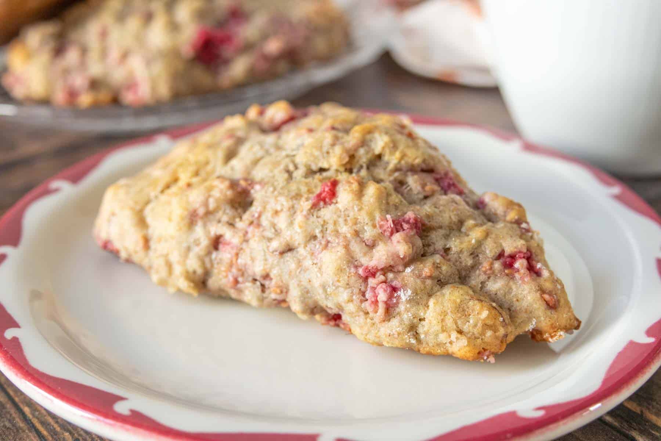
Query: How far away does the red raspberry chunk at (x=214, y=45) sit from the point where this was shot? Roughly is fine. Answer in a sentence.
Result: From where the picture was taken, the red raspberry chunk at (x=214, y=45) is about 14 inches away.
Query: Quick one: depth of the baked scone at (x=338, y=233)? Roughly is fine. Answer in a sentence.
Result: The baked scone at (x=338, y=233) has a depth from the camera of 9 inches.
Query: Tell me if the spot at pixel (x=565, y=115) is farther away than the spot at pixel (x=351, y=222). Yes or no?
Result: Yes.
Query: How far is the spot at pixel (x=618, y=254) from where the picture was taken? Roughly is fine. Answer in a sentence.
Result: The picture puts the spot at pixel (x=618, y=254) at a depth of 10 inches.
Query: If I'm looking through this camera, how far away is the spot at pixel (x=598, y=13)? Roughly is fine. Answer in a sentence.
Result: Looking through the camera, the spot at pixel (x=598, y=13) is about 11 inches away.
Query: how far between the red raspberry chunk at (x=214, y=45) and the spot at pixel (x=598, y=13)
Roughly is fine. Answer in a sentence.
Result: The Euclidean distance from the red raspberry chunk at (x=214, y=45) to the spot at pixel (x=598, y=13) measures 5 inches.
